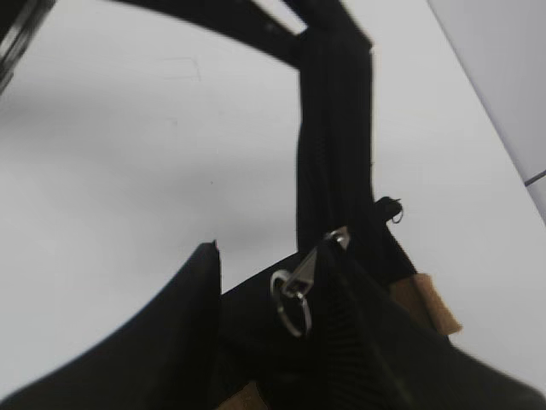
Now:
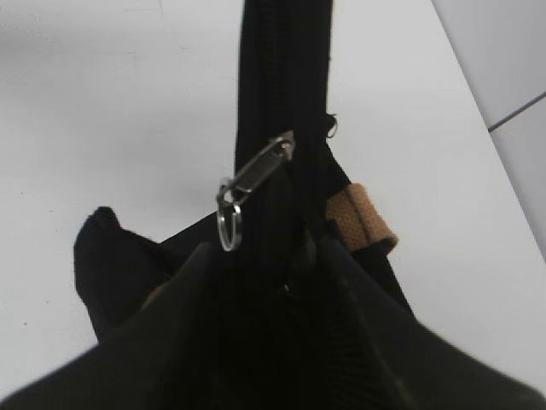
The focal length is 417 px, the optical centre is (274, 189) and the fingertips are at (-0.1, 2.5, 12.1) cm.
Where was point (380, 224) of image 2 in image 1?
[448, 318]
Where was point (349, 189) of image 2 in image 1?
[415, 279]
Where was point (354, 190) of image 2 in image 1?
[420, 280]
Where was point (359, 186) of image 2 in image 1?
[425, 276]
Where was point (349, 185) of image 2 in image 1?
[415, 275]
